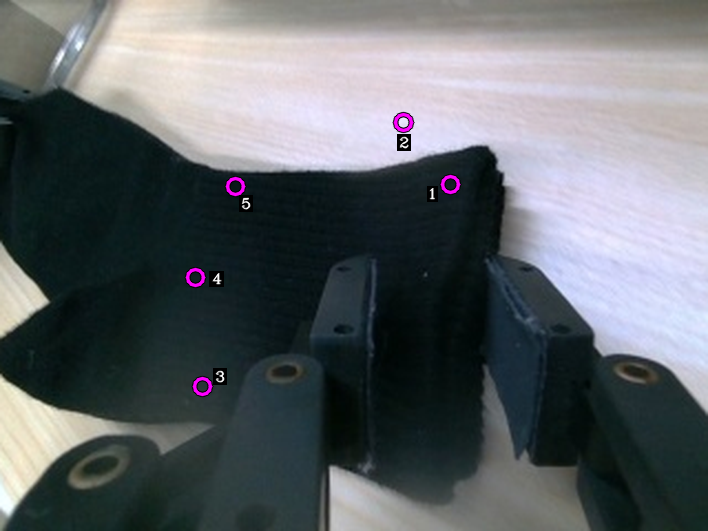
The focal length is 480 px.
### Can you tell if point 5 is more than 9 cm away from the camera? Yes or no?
yes

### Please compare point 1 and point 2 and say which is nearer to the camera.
point 1

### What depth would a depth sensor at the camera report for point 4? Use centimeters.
15.8

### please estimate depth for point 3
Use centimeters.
13.9

